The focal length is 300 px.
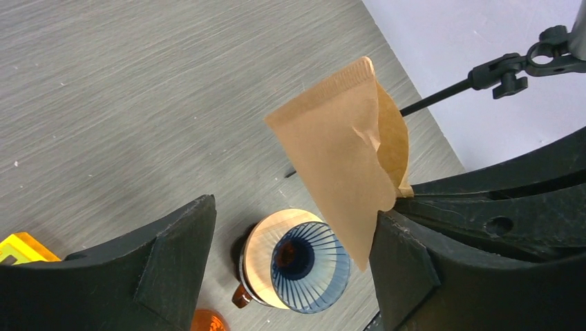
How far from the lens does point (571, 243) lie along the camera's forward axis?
0.091 meters

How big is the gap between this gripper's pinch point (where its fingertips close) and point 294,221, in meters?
0.231

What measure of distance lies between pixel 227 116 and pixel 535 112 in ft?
1.742

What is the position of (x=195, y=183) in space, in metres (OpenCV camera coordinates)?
(-0.139, 0.023, 0.428)

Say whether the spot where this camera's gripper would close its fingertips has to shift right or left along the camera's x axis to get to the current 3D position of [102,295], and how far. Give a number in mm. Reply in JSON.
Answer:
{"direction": "left", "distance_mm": 37}

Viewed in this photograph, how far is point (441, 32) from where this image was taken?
55.9cm

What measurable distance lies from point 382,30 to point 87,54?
529 millimetres

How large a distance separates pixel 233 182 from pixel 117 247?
369mm

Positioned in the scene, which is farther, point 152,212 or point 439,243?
point 152,212

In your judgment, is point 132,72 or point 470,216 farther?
point 132,72

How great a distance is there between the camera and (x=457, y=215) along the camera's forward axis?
0.128m

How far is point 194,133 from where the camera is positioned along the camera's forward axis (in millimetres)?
438

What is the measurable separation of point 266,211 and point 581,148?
39.3 cm

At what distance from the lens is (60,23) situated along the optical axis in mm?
391

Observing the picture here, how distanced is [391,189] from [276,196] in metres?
0.348

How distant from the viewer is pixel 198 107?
0.446 meters

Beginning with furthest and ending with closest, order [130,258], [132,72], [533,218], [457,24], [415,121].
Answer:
[415,121] → [457,24] → [132,72] → [533,218] → [130,258]

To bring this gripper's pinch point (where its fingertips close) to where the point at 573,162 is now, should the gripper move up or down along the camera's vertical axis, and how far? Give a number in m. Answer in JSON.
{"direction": "up", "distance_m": 0.020}

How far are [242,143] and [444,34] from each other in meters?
0.432

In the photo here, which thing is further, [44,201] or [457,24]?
[457,24]

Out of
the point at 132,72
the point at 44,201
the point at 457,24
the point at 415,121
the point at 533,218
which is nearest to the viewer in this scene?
the point at 533,218

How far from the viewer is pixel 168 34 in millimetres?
444

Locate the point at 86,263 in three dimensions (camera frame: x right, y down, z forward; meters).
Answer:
(-0.045, 0.021, 0.064)

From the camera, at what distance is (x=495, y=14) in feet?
1.586

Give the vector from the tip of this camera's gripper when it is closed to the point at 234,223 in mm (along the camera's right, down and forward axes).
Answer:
(-83, 65, 292)

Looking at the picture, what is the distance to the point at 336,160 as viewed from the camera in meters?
0.135

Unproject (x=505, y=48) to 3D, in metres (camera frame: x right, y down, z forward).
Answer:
(0.361, -0.202, 0.501)
